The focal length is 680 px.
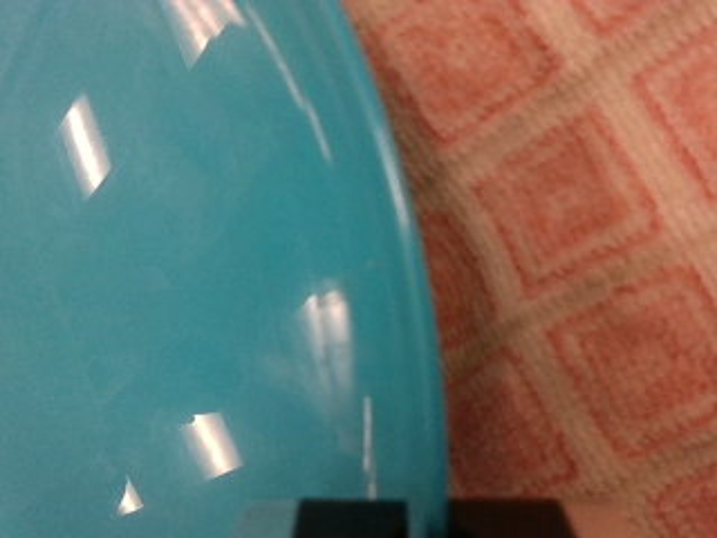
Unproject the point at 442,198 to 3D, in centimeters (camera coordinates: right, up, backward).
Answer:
(0.9, 0.9, -8.6)

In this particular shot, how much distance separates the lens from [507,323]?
0.09 meters

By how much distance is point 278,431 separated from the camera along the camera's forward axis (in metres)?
0.09

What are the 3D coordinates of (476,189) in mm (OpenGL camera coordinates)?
(13, 10, -85)

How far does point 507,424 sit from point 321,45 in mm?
53

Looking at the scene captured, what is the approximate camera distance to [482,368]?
0.284ft

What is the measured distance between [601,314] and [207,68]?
5.9 centimetres

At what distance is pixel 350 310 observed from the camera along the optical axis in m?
0.09

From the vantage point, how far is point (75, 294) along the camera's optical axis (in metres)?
0.10

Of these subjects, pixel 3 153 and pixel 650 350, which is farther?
pixel 3 153

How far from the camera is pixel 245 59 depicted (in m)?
0.09

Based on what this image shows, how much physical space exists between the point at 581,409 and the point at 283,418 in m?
0.04

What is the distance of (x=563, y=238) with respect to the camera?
3.20 inches

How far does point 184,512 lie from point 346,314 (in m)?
0.04

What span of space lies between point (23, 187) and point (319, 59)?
51 mm

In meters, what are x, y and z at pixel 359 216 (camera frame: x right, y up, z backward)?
(-0.001, 0.007, -0.087)

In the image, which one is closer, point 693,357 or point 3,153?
point 693,357

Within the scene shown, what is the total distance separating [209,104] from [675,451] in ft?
0.24

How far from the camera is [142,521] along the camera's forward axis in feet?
0.34

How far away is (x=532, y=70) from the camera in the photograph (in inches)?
3.14
